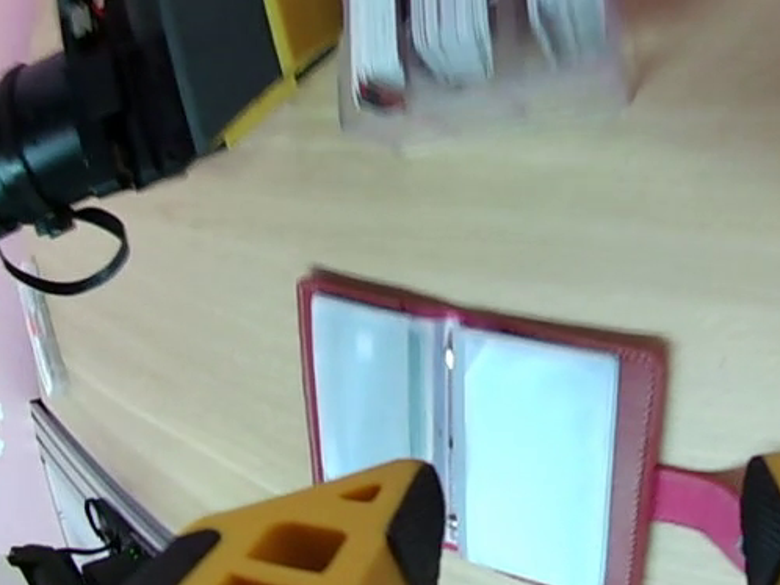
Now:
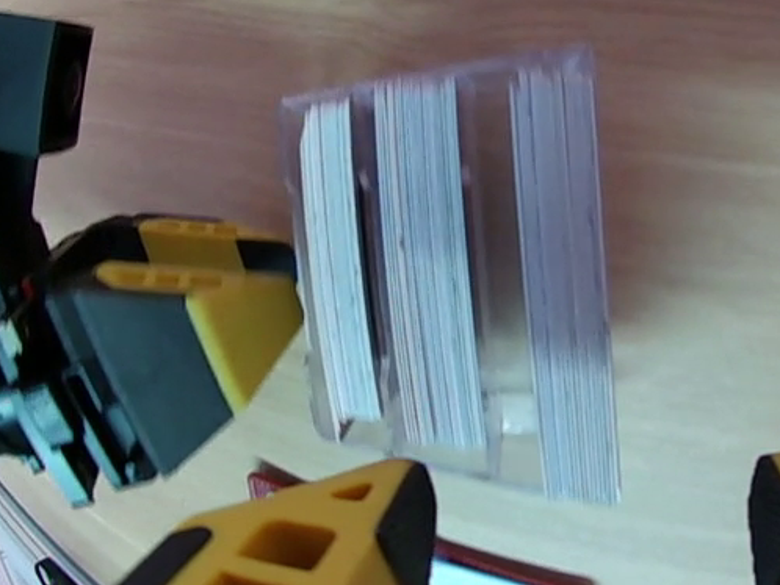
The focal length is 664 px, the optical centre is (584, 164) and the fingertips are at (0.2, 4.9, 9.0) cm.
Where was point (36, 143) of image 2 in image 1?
out of view
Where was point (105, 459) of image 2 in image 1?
[143, 144]
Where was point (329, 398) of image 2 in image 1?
[353, 61]
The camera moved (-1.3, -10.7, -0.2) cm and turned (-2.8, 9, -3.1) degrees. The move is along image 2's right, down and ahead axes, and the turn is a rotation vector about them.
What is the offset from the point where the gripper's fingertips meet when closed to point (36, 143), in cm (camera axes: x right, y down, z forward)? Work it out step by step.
In image 1: out of view, so can't triangulate
Depth ≈ 13.7 cm
Right of the camera ≈ -15.8 cm
Down from the camera ≈ -0.6 cm
Offset = (right, down, depth) − fingertips = (-15.8, -0.6, 13.7) − (0.2, 4.9, 9.0) = (-16.0, -5.5, 4.7) cm
Between the fingers? no
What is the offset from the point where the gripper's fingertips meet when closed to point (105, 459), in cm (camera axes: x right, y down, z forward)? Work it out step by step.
In image 1: (143, 144)
Lens distortion: too large to triangulate
Depth ≈ 13.4 cm
Right of the camera ≈ -13.9 cm
Down from the camera ≈ 8.5 cm
Offset = (right, down, depth) − fingertips = (-13.9, 8.5, 13.4) − (0.2, 4.9, 9.0) = (-14.1, 3.6, 4.4) cm
Between the fingers? no
